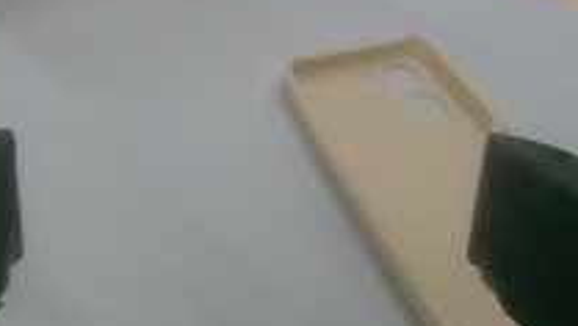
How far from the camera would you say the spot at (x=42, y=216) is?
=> About 224 mm.
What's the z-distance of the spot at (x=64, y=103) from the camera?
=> Its depth is about 264 mm.
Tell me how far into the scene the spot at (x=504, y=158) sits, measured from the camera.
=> Roughly 93 mm.
